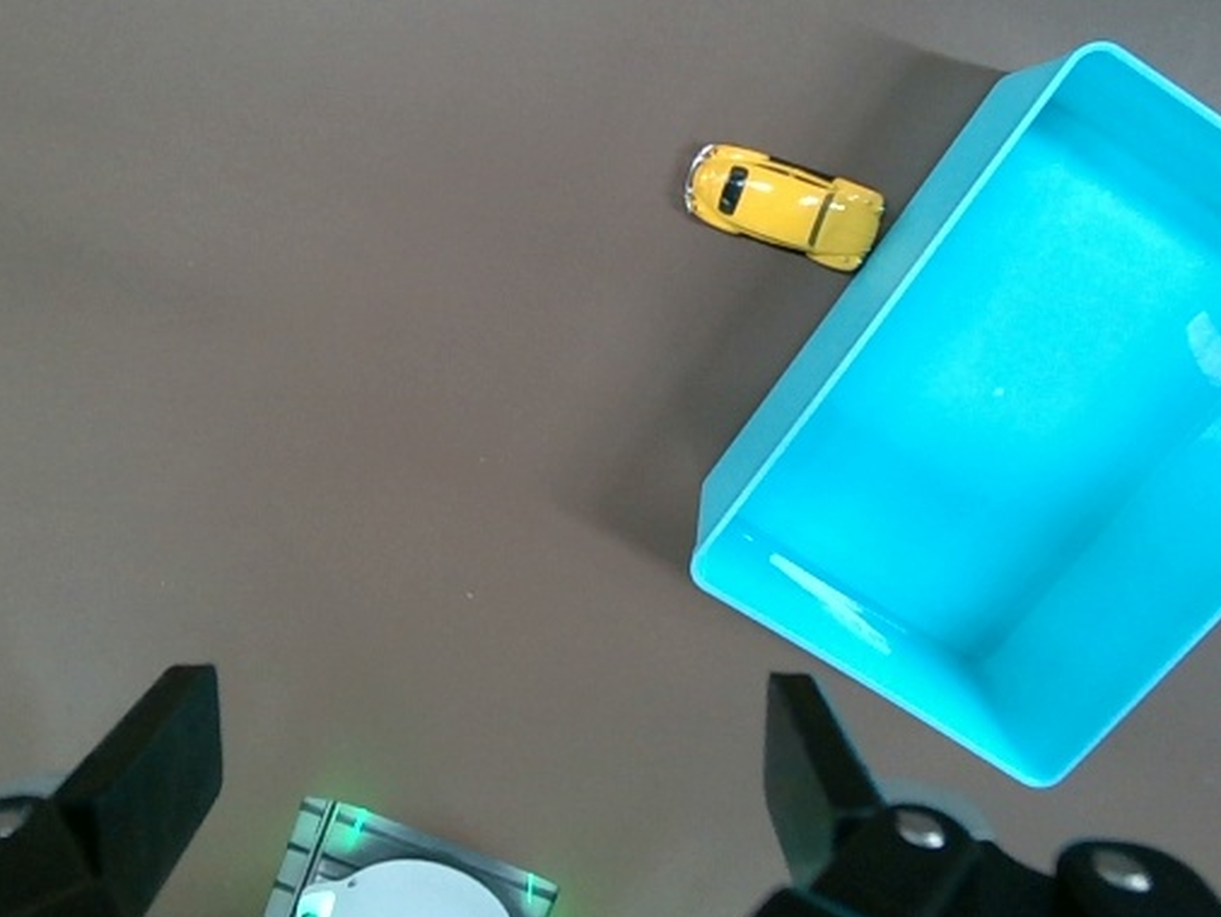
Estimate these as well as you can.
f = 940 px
<question>Relative to the turquoise bin at pixel <1036, 452>, where is the yellow beetle car at pixel <742, 191> along the camera's left/right, up/down and forward/back axes? Answer in meters. Use signs: + is right and up and forward.</question>
<answer>[-0.189, 0.147, -0.054]</answer>
<question>The yellow beetle car narrower than 0.07 metres? True or false?</question>
<answer>true</answer>
